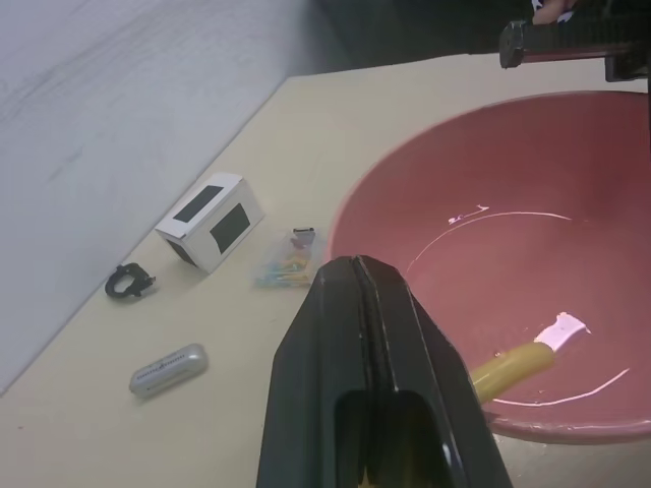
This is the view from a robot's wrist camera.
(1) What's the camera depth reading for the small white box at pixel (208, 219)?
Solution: Depth: 47.1 cm.
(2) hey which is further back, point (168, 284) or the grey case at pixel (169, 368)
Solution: I'd go with point (168, 284).
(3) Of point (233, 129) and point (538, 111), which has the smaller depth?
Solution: Should be point (538, 111).
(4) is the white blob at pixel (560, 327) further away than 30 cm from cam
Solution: Nope
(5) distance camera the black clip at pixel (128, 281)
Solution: Its depth is about 53.6 cm.
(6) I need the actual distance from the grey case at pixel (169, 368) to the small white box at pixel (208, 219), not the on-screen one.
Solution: Around 17.4 cm.
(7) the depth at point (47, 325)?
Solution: It's 54.4 cm away.
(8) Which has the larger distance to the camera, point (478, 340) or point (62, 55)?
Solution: point (62, 55)
